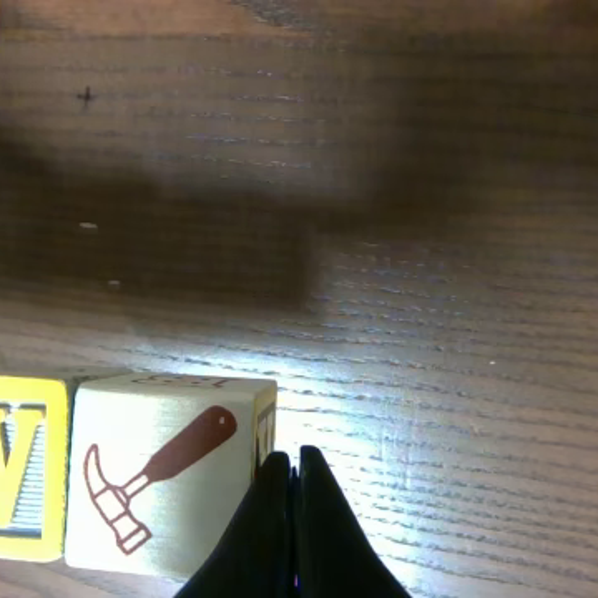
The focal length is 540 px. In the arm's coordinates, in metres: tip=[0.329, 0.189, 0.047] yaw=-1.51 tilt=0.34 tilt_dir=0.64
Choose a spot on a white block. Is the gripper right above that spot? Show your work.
White block: at (171, 432)
Spot straight below the gripper: (319, 394)
Error right in the picture ≈ -0.014 m
Error up in the picture ≈ 0.016 m, after correcting for the viewing angle (in raw pixels, the point is below the landing spot)
Picture right, in the arm's axes = (cos(yaw), sin(yaw)) = (cos(-1.51), sin(-1.51)) = (0.061, -0.998)
Picture up, in the arm's axes = (-sin(yaw), cos(yaw)) = (0.998, 0.061)
Move = error right × picture right + error up × picture up = -0.014 × (0.061, -0.998) + 0.016 × (0.998, 0.061) = (0.015, 0.015) m
Goal = tip + move = (0.329, 0.189) + (0.015, 0.015) = (0.344, 0.204) m
Distance to move = √(0.015² + 0.015²) = 0.021 m
Lined up (within 0.02 m)? 0.021 ≥ 0.02, so no
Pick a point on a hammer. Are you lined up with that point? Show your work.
Hammer: at (205, 434)
Spot straight below the gripper: (319, 394)
Error right in the picture ≈ -0.009 m
Error up in the picture ≈ 0.016 m, after correcting for the viewing angle (in raw pixels, the point is below the landing spot)
Picture right, in the arm's axes = (cos(yaw), sin(yaw)) = (cos(-1.51), sin(-1.51)) = (0.061, -0.998)
Picture up, in the arm's axes = (-sin(yaw), cos(yaw)) = (0.998, 0.061)
Move = error right × picture right + error up × picture up = -0.009 × (0.061, -0.998) + 0.016 × (0.998, 0.061) = (0.015, 0.010) m
Goal = tip + move = (0.329, 0.189) + (0.015, 0.010) = (0.344, 0.199) m
Distance to move = √(0.015² + 0.010²) = 0.018 m
Lined up (within 0.02 m)? 0.018 < 0.02, so yes
